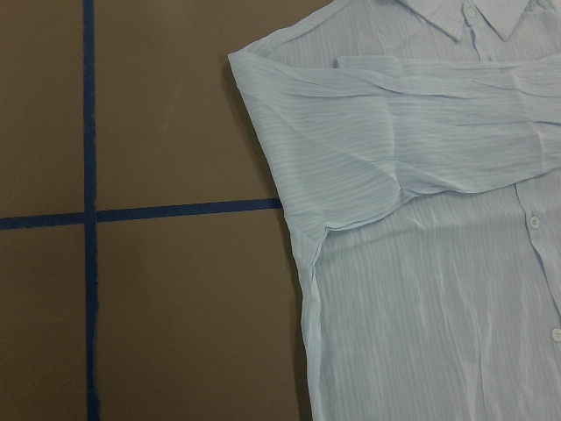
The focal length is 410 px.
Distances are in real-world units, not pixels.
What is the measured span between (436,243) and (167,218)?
25.0cm

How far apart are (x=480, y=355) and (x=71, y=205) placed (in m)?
0.38

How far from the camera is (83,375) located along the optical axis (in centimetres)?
30.8

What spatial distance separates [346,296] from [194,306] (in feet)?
0.43

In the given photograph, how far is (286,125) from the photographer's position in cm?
39.3

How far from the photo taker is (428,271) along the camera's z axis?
0.38 m

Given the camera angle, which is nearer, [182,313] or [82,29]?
[182,313]

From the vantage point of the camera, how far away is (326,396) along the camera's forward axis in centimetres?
33.4

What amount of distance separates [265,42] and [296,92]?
6.4cm

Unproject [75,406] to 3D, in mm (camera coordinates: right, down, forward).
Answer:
(-153, 144, 302)

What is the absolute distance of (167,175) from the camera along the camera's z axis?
0.36 m

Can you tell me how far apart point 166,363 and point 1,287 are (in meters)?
0.14

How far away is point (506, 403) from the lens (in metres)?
0.36

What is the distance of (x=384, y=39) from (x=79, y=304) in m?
0.40

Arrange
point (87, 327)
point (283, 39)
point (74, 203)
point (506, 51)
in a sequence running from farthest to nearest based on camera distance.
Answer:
point (506, 51), point (283, 39), point (74, 203), point (87, 327)

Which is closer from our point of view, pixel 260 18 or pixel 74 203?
pixel 74 203

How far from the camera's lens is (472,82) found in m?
0.45

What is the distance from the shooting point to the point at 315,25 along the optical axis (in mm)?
436

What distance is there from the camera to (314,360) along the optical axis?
1.077 feet

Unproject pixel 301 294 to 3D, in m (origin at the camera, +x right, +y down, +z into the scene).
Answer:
(0.018, 0.071, 0.355)

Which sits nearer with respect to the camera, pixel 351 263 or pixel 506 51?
pixel 351 263

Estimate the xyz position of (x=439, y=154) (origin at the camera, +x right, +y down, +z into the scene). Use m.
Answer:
(0.162, -0.059, 0.417)

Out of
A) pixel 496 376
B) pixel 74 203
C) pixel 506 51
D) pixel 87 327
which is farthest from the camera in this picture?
pixel 506 51
